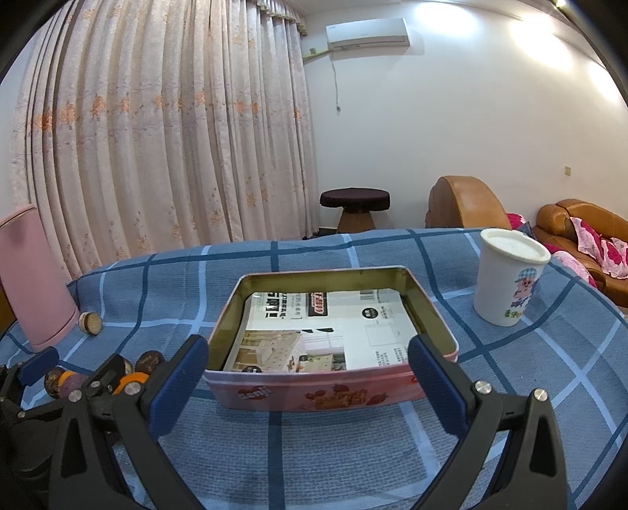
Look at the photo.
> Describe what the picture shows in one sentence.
A gripper's open jaws face a pink tin lined with newspaper on a blue checked cloth, with a white cup to the right and curtains and brown leather seats behind.
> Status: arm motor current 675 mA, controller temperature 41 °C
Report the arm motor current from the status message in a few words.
675 mA
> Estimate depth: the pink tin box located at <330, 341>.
~23.7 cm
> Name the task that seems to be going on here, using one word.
Tidying
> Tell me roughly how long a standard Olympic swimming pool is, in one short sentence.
An Olympic swimming pool is 50 metres long.
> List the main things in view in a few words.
Tin box, newspaper, cup, blue cloth, curtains, sofa
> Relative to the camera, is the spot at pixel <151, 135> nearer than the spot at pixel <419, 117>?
Yes
